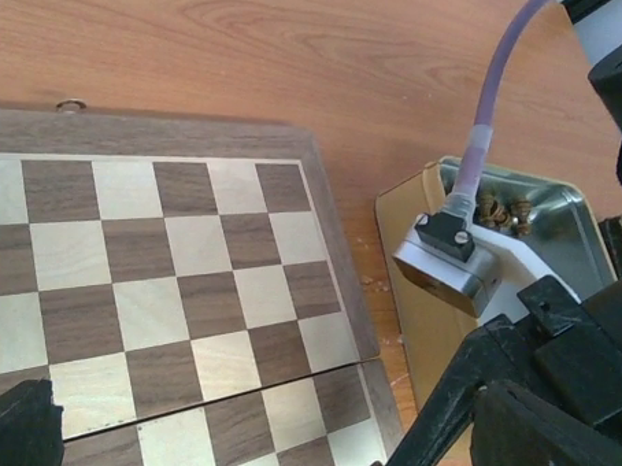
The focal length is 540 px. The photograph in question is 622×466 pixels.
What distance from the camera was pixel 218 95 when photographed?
335 mm

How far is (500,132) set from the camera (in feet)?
1.741

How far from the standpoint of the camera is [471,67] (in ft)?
1.792

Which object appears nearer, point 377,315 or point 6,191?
point 6,191

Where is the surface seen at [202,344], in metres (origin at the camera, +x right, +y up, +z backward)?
(-0.049, -0.051, -0.241)

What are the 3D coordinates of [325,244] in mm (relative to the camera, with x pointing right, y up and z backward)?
(8, -7, -308)

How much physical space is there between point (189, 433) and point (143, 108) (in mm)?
177

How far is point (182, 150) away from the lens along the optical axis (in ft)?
0.898

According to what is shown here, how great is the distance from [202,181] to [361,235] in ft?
0.432

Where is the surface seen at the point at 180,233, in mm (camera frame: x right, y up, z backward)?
(-63, 0, -255)

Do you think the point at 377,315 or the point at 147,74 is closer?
the point at 147,74

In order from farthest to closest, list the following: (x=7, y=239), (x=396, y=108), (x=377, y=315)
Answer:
(x=396, y=108) > (x=377, y=315) > (x=7, y=239)

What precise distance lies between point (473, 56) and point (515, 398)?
53.1 cm

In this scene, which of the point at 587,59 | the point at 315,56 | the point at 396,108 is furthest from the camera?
the point at 587,59

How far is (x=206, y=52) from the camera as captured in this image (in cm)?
34.1

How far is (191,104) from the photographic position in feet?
1.044

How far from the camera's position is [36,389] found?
0.084m

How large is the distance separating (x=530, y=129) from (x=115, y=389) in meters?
0.500

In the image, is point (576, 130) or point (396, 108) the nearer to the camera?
point (396, 108)

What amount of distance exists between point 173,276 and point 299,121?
0.551 ft

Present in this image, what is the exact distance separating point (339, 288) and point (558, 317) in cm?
13.4

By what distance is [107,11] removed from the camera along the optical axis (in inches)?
12.05

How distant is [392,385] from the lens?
0.335 meters
